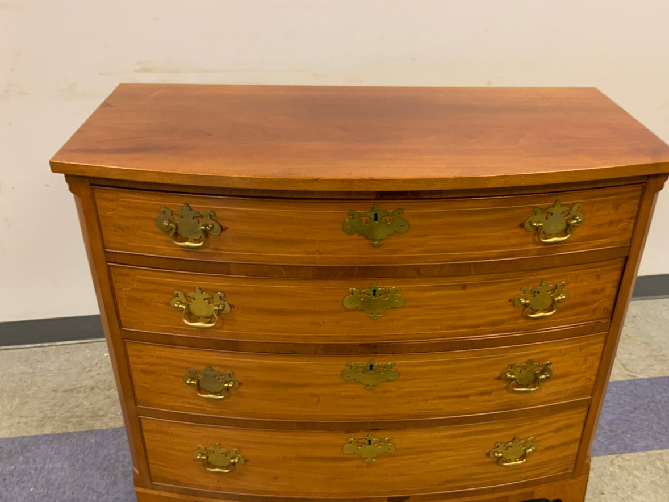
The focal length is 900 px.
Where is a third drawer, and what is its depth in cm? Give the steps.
Pixel: (362, 383)
Edges: (135, 386), (594, 376)
Size in pixels = √((594 - 135)² + (386 - 376)²) = 459 px
Real size ≈ 86.7 cm
Depth = focal length × real size / size in pixels = 900 × 86.7 / 459 = 170.0 cm
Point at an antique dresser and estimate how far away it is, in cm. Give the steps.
Pixel: (360, 291)
Edges: (100, 300), (631, 285)
Size in pixels = √((631 - 100)² + (300 - 285)²) = 531 px
Real size ≈ 96.4 cm
Depth = focal length × real size / size in pixels = 900 × 96.4 / 531 = 163.4 cm
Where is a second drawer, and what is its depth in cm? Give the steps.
Pixel: (364, 304)
Edges: (122, 308), (614, 296)
Size in pixels = √((614 - 122)² + (308 - 296)²) = 492 px
Real size ≈ 87.7 cm
Depth = focal length × real size / size in pixels = 900 × 87.7 / 492 = 160.4 cm
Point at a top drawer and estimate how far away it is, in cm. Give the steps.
Pixel: (365, 226)
Edges: (102, 230), (631, 226)
Size in pixels = √((631 - 102)² + (230 - 226)²) = 529 px
Real size ≈ 89.4 cm
Depth = focal length × real size / size in pixels = 900 × 89.4 / 529 = 152.1 cm
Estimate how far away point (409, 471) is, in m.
1.804
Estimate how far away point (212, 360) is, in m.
1.657
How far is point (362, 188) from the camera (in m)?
1.448
